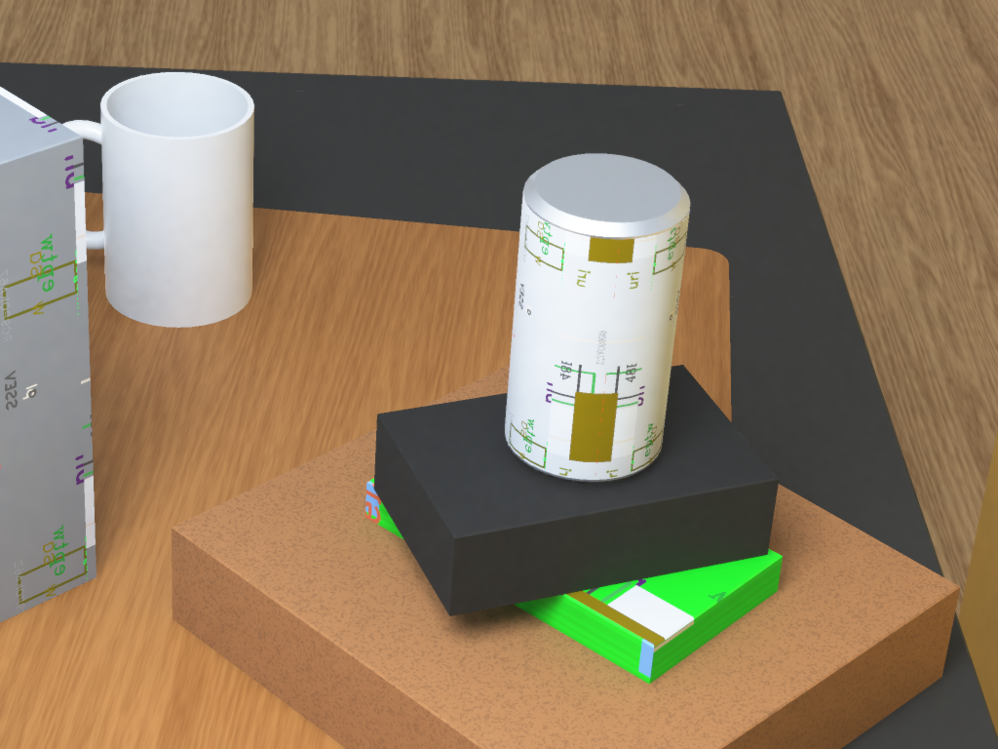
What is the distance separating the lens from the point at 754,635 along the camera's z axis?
3.338 feet

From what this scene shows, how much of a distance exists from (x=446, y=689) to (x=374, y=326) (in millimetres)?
369

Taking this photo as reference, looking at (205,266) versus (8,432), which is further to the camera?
(205,266)

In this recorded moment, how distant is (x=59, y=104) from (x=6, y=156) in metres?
0.55

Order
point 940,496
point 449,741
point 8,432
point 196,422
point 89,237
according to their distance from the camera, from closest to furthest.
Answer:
point 449,741 < point 8,432 < point 196,422 < point 89,237 < point 940,496

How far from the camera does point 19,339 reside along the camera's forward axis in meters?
1.01

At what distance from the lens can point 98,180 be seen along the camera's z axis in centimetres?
142.9

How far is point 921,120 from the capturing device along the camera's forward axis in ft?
9.84

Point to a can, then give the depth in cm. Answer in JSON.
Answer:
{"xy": [594, 316], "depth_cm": 95.0}

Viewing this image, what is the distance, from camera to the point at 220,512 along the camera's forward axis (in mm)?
1067

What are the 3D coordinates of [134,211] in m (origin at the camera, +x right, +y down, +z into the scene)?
(-0.189, -0.085, 1.262)

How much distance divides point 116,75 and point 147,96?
0.26 m

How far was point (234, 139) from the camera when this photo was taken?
1.25m

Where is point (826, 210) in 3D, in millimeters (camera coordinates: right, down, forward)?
(375, -188, 2783)

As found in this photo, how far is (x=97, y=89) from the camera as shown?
5.026 ft

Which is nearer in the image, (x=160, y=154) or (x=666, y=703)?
(x=666, y=703)

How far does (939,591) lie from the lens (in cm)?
105.2

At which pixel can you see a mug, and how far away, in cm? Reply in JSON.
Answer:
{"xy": [175, 197], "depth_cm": 125.3}

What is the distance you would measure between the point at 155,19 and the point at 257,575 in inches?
85.56
